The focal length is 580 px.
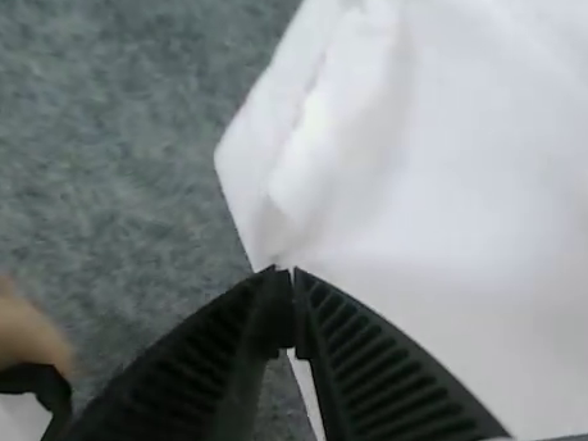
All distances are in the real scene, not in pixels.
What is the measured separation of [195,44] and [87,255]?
57 millimetres

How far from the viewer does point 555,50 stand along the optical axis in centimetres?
11.5

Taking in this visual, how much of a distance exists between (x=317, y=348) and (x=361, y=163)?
42 mm

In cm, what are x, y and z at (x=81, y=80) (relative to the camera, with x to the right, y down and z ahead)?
(-4.3, -2.9, 12.1)

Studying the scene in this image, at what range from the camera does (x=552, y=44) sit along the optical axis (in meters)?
0.114

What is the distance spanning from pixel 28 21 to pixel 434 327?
11.4 cm

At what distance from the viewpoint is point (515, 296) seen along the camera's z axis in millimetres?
143

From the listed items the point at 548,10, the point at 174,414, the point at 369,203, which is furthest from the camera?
the point at 369,203

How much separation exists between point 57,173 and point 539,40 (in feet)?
0.346

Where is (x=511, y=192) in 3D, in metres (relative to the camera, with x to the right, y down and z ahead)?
(0.049, -0.006, 0.130)

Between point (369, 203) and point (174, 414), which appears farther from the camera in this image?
point (369, 203)

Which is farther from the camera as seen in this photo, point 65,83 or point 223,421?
point 65,83

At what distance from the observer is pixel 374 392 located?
93mm

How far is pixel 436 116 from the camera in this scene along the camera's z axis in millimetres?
122

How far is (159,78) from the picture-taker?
12.0 cm

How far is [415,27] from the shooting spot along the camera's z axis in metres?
0.113

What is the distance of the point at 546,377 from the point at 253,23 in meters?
0.118

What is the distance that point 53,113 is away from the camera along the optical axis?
0.407 ft

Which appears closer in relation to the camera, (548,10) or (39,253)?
(548,10)

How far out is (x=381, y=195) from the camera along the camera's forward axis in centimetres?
13.1

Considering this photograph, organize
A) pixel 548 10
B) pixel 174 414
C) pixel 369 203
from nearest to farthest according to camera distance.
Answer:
pixel 174 414 < pixel 548 10 < pixel 369 203

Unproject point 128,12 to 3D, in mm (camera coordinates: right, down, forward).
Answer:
(-32, -40, 114)
